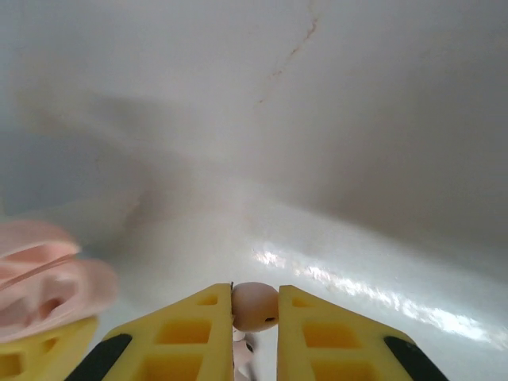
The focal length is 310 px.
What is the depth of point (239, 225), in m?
0.142
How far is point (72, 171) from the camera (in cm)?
20.3
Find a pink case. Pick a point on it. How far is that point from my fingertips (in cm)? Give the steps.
Where the fingertips would meet: pixel (256, 302), depth: about 9.4 cm
Pink case: pixel (51, 289), depth: about 11.7 cm
Forward = object depth - fingertip depth = 11.7 - 9.4 = 2.3 cm
Right of the fingertips: about -7.7 cm
Down from the fingertips: about 0.4 cm
Distance = sqrt(forward^2 + right^2 + down^2) = sqrt(2.3^2 + (-7.7)^2 + 0.4^2) = 8.0 cm
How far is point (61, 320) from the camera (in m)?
0.117
